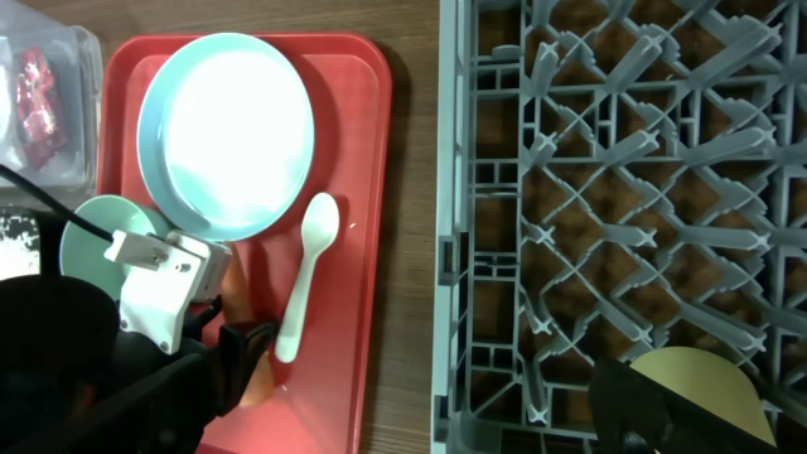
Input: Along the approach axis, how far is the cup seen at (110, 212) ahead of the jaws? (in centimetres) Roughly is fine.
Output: 28 centimeters
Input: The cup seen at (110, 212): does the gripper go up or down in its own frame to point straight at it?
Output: down
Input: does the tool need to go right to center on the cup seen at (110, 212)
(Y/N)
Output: N
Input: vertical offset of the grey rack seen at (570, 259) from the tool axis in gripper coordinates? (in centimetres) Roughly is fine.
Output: 8 centimeters down
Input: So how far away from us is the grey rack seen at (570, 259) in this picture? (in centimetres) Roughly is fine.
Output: 31 centimeters
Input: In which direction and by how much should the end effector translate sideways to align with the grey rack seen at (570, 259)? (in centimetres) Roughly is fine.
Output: 13 centimeters right
